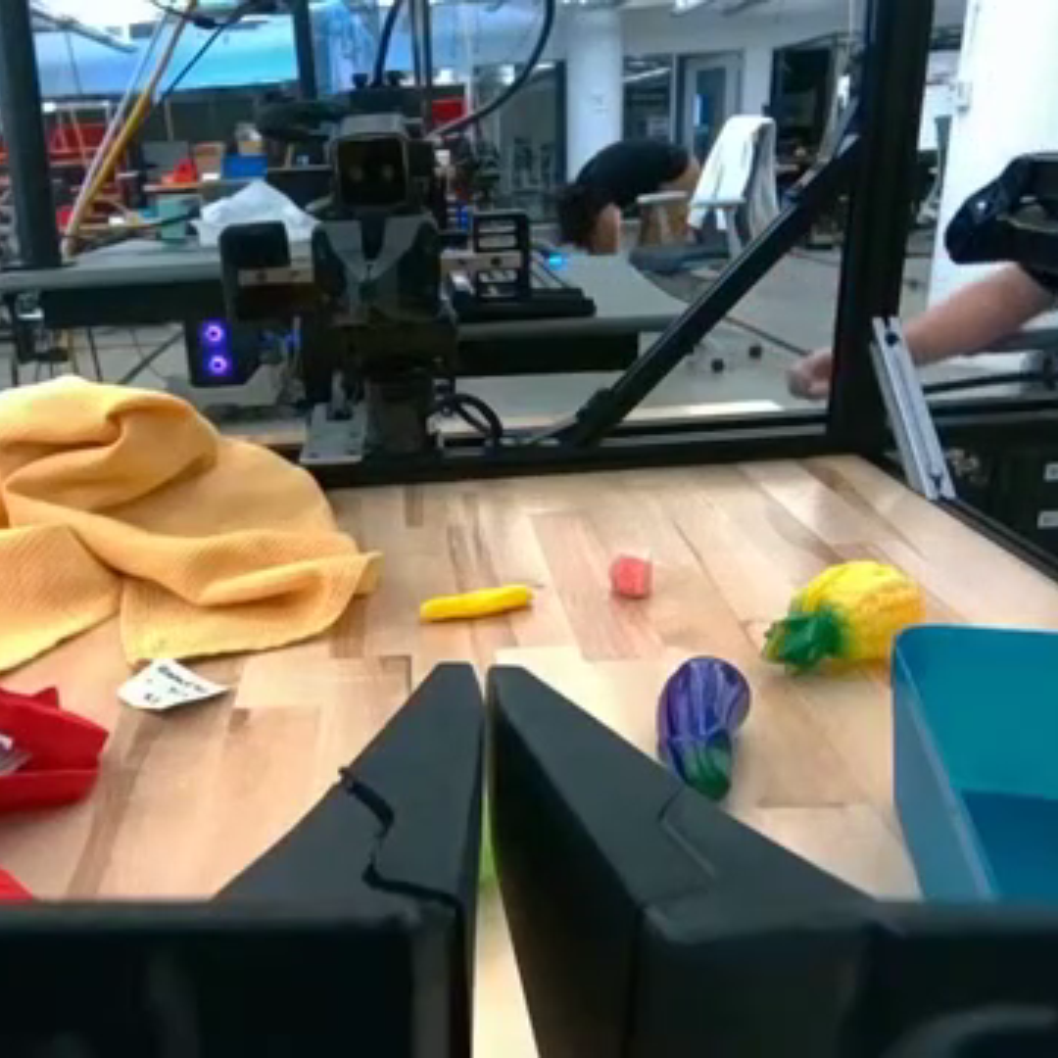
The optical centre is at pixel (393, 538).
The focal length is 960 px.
Taking the camera as the origin, where is the yellow toy pineapple? Express it as x, y, z in cm along x right, y down, z forward.
[22.2, 3.2, 45.2]

Identify the yellow corn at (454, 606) and give its position relative to the camera as x, y, z in cm, using the axes x right, y down, z forward.
[3.4, 3.9, 54.0]

